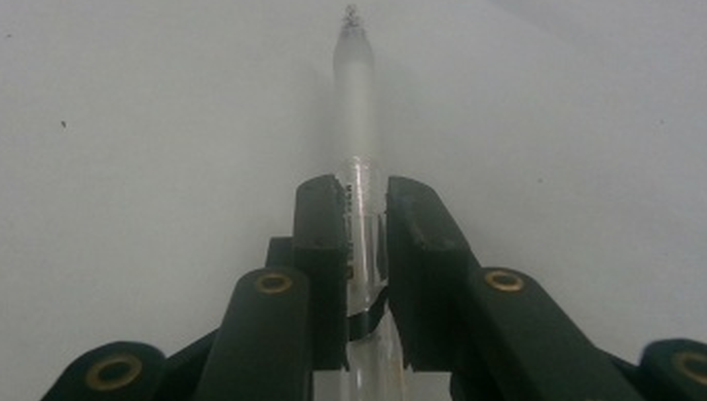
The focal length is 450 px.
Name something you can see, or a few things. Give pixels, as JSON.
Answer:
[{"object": "clear pen", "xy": [356, 103]}]

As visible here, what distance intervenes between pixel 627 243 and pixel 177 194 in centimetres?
13.2

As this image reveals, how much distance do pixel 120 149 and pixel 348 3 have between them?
10.0cm

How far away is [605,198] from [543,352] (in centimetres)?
9.7

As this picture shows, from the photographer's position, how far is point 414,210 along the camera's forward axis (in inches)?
3.55

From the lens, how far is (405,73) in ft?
0.520

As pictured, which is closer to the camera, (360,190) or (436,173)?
(360,190)

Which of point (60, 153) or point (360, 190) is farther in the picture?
point (60, 153)

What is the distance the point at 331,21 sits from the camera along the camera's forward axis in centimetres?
16.9

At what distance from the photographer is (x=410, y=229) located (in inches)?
3.31

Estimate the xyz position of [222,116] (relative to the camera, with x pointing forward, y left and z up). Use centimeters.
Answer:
(14.5, 4.3, 2.7)

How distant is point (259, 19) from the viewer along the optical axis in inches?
6.60

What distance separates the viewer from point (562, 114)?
6.05 inches

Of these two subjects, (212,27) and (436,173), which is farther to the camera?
(212,27)

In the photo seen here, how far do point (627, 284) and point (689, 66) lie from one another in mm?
95

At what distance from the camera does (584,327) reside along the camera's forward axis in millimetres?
118

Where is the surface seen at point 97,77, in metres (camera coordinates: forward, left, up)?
(0.150, 0.088, 0.042)

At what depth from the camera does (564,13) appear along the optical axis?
0.178 m
